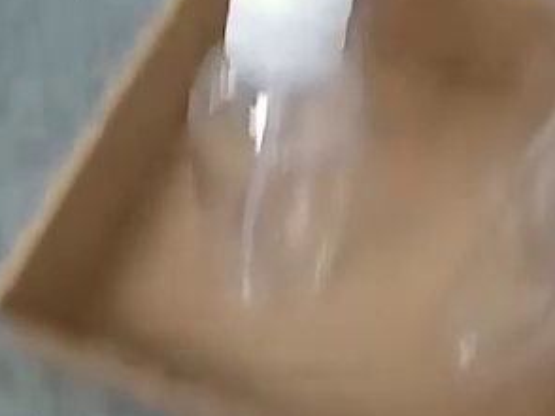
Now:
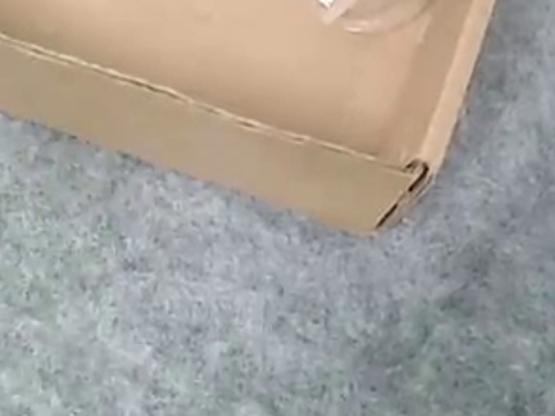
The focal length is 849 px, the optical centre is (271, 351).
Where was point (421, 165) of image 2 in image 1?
out of view
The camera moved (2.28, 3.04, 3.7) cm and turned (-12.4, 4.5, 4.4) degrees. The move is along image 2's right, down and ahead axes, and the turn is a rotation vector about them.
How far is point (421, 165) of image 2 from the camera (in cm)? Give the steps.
In image 1: out of view, so can't triangulate
Estimated depth: about 16.6 cm
